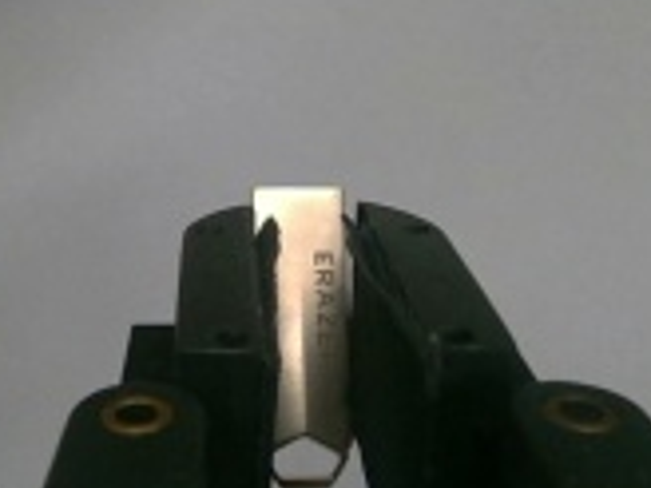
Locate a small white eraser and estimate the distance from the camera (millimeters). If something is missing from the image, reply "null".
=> <311, 331>, 94 mm
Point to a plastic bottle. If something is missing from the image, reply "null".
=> null
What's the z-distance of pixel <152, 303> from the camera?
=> 181 mm.
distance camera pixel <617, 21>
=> 243 mm.
